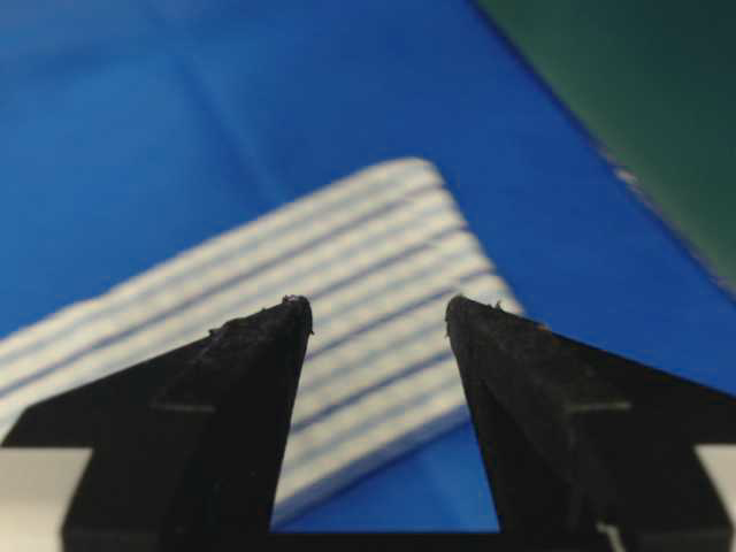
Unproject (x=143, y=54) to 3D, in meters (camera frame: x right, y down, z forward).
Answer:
(-0.131, -0.138, 0.444)

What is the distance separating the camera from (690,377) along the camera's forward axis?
32.6cm

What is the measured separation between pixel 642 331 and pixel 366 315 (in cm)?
12.5

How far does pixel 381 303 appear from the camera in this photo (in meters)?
0.350

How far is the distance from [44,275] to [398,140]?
19.3 cm

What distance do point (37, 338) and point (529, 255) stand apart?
0.775 ft

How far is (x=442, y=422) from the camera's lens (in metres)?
0.320

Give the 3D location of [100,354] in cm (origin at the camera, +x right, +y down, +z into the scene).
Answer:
(-12.0, 3.1, 34.3)

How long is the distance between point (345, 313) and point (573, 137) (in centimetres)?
15.8

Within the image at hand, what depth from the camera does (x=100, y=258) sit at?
37.1 cm

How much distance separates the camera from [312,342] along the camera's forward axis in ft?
1.120

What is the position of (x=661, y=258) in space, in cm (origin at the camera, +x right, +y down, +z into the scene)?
(14.2, -1.4, 35.6)

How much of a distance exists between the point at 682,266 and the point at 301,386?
0.188 m

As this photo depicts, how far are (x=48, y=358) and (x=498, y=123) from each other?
0.256 meters

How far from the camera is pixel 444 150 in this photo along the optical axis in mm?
395

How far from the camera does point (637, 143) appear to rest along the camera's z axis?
0.390 meters

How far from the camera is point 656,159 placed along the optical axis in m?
0.384

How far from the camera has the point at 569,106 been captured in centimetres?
40.6

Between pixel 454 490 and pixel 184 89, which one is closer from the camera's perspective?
pixel 454 490
